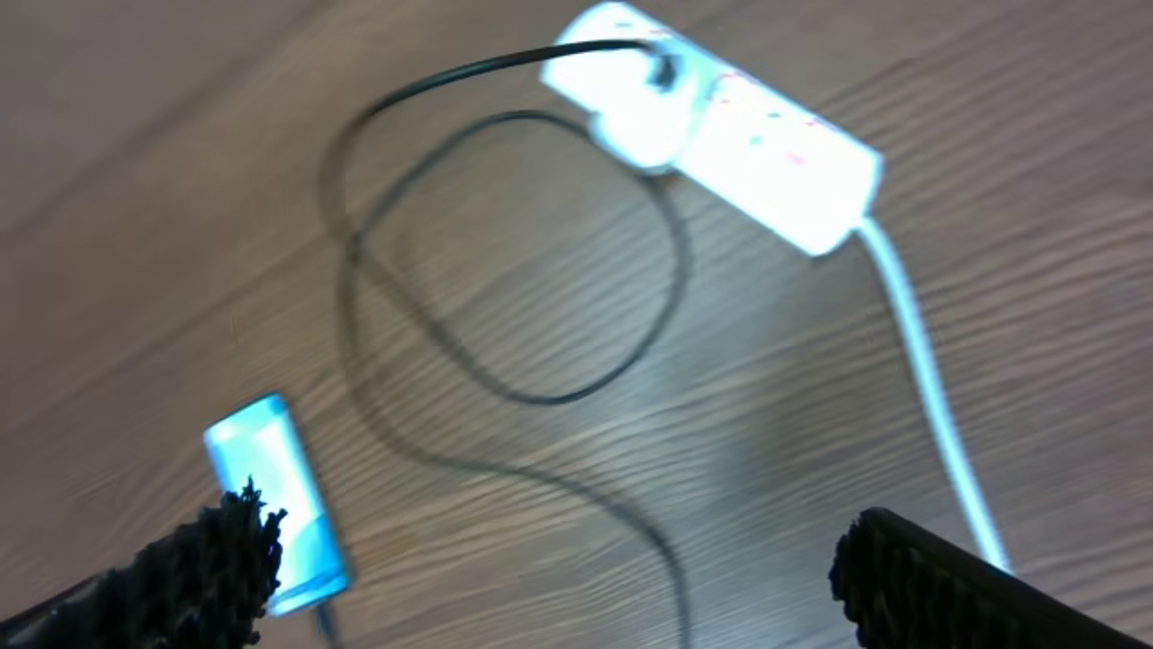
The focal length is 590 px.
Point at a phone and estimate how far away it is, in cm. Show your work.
Pixel: (254, 442)
Edges: (240, 410), (314, 603)
Apparent size = sqrt((314 - 240)^2 + (603 - 410)^2) = 207 px
Real size ≈ 15.7 cm
Depth = focal length * real size / apparent size = 590 * 15.7 / 207 = 44.7 cm
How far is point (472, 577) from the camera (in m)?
0.407
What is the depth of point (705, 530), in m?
0.364
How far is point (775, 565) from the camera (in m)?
0.353
